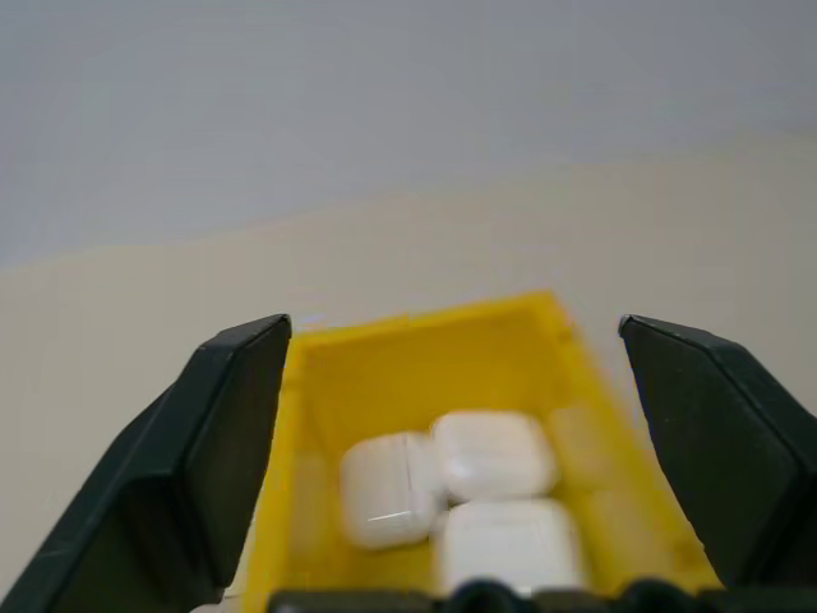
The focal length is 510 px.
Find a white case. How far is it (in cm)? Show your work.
Pixel: (494, 454)
Opposite edges: (438, 458), (549, 450)
Span in the image = √((549 − 438)² + (458 − 450)²) = 111 px
Physical span ≈ 4.6 cm
Depth = focal length × physical span / span in the image = 510 × 4.6 / 111 = 21.1 cm
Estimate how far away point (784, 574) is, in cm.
6.3
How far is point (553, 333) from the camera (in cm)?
19.7
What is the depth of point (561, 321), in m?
0.203
